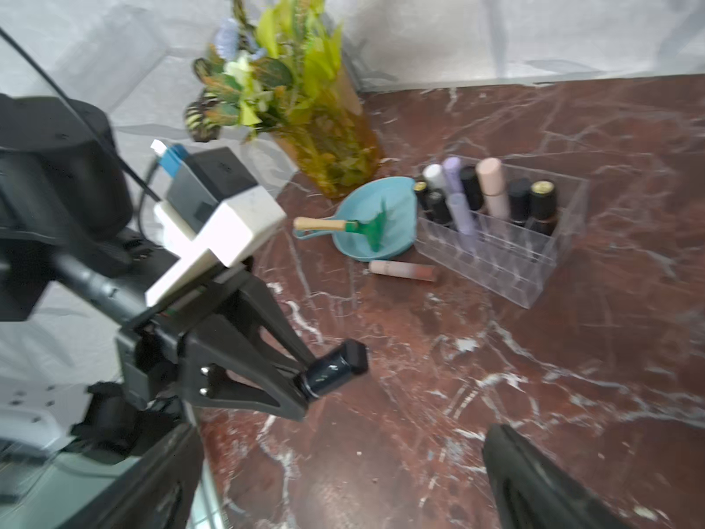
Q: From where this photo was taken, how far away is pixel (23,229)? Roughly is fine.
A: About 17 centimeters
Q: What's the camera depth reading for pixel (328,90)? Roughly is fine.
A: About 47 centimeters
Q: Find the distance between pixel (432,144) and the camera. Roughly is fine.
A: About 51 centimeters
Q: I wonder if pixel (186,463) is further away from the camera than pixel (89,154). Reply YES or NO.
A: NO
